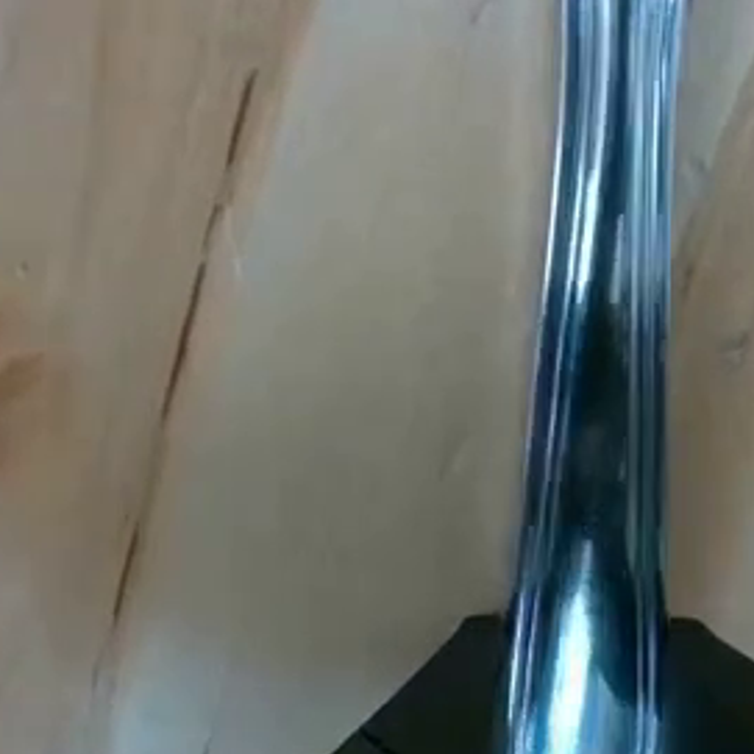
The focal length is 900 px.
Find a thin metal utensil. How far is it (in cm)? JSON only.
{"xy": [588, 613], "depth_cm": 10.1}
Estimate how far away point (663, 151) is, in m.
0.084
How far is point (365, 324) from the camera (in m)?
0.082
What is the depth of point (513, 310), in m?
0.086
